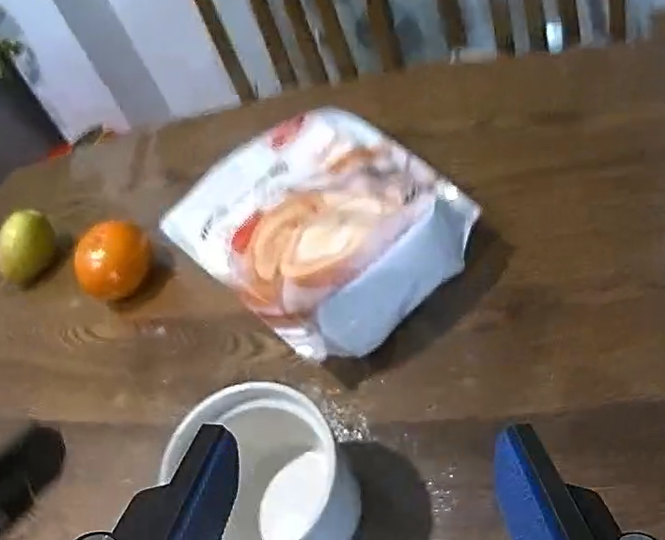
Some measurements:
Depth comparison between the surface at (550, 38) and the surface at (49, 468): which is farther? Answer in JSON.
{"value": "surface at (550, 38)"}
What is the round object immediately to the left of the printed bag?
It is an orange-colored citrus fruit.
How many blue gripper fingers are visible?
There are two blue gripper fingers.
What's the spatial distance between the bag located at (323, 232) and the table located at (610, 227), in cm? Answer in JSON.
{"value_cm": 17.1}
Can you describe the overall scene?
A brown wooden table holds a printed plastic bag, a white container and some round fruit, with white specks scattered on the wood. Two blue and black gripper fingers reach in from the bottom of the view. Wooden slats stand beyond the far edge of the table.
